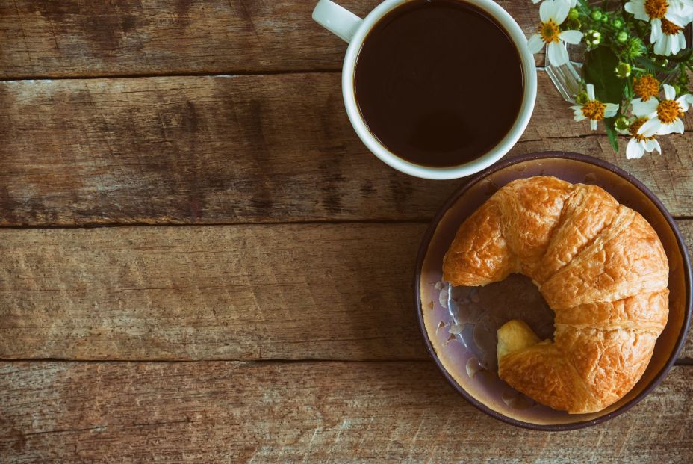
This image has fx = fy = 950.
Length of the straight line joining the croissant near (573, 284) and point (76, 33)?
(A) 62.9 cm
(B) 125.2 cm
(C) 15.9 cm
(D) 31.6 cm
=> D
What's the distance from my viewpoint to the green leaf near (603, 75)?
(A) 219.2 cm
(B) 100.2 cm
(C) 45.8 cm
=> C
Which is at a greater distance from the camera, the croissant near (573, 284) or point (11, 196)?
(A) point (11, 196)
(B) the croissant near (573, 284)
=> A
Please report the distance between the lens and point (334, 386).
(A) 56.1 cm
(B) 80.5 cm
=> A
